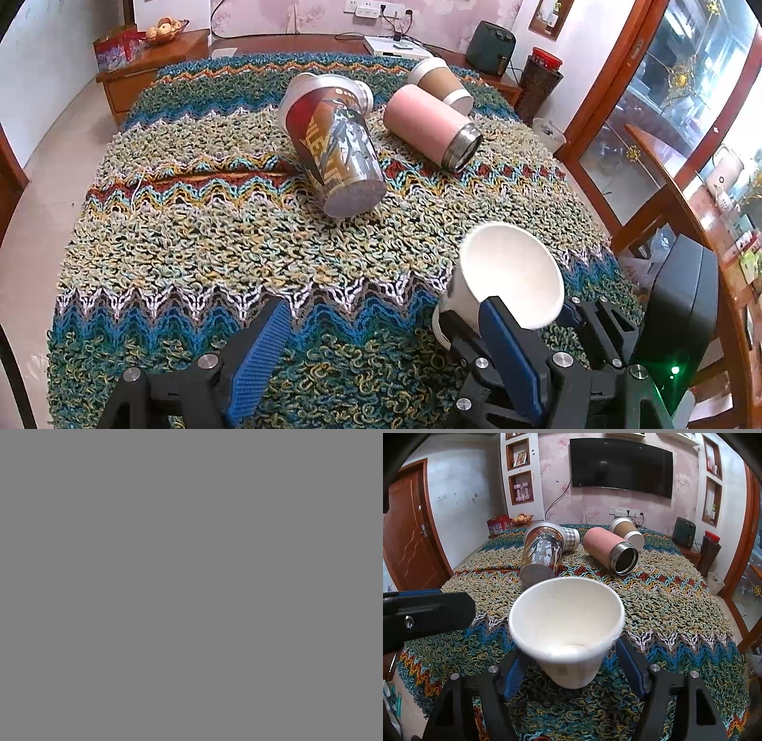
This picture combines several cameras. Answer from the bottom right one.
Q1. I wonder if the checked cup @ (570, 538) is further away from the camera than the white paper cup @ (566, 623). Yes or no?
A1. Yes

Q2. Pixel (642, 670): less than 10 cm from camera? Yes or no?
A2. Yes

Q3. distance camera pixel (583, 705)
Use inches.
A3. 4 in

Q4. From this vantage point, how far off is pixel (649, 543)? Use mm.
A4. 365 mm

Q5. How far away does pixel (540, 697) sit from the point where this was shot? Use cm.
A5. 12 cm

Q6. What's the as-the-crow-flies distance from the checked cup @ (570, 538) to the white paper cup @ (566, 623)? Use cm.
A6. 22 cm

